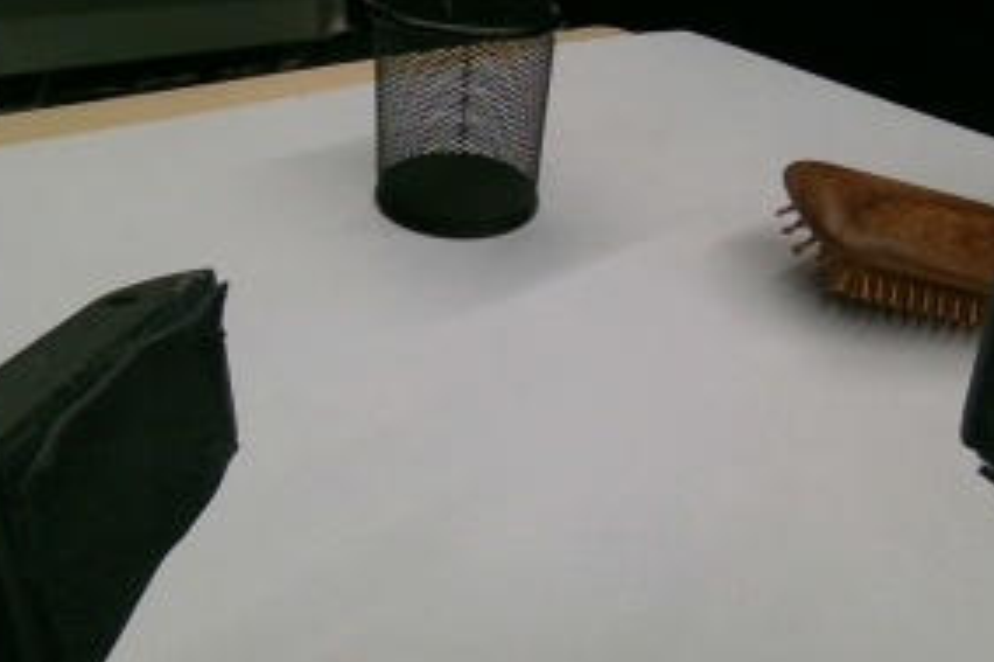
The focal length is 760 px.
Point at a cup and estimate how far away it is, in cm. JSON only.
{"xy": [460, 106], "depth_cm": 32.5}
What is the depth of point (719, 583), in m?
0.22
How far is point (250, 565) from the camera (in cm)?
20.6
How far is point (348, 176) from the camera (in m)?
0.40
